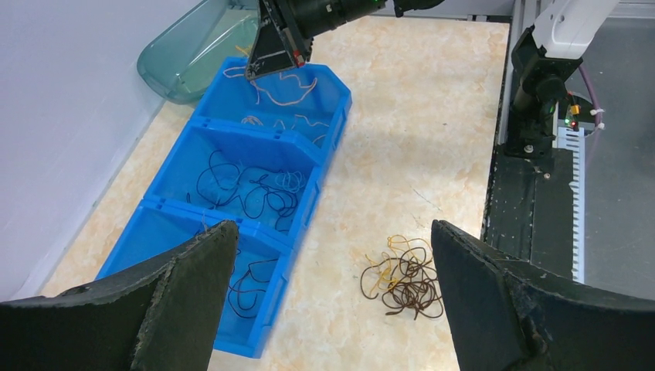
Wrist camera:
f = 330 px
Which is the more distant of the point at (500, 298) and the point at (628, 142)?
[A] the point at (628, 142)
[B] the point at (500, 298)
Answer: [A]
Camera-to-point at (111, 46) range?
[A] 101.5 cm
[B] 66.3 cm
Answer: [B]
Report the depth value at the point at (523, 17).
[A] 17.9 cm
[B] 9.1 cm
[C] 34.9 cm
[D] 68.4 cm
Answer: [D]
Depth ordering question: the point at (120, 339) in front of the point at (297, 187) relative to the camera?
[A] No
[B] Yes
Answer: [B]
Please tell me the depth of the point at (623, 75) as seen from the camera.
[A] 58.1 cm
[B] 115.9 cm
Answer: [A]
